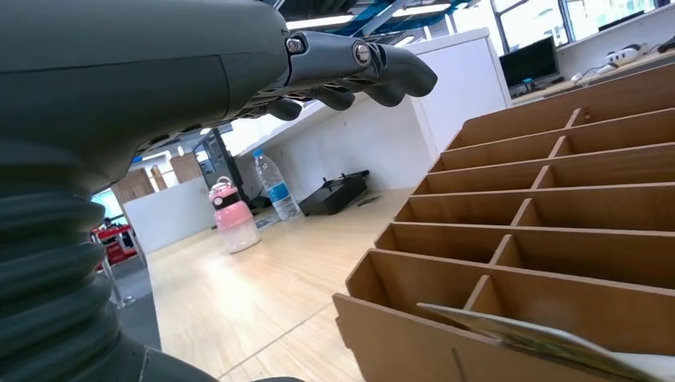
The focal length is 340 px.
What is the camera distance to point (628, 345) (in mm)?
122

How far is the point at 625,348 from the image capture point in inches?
4.84

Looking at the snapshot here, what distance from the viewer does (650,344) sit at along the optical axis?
0.380 ft
